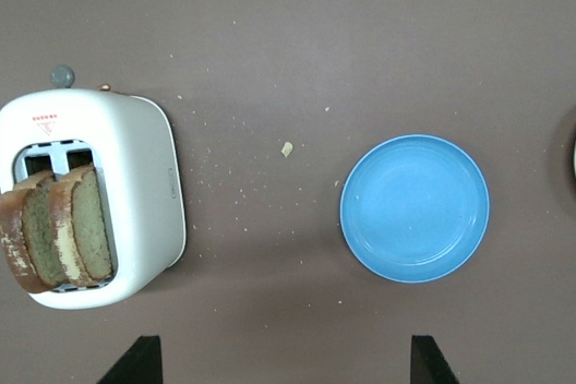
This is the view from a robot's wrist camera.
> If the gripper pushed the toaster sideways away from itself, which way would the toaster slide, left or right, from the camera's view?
left
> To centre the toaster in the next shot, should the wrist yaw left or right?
left
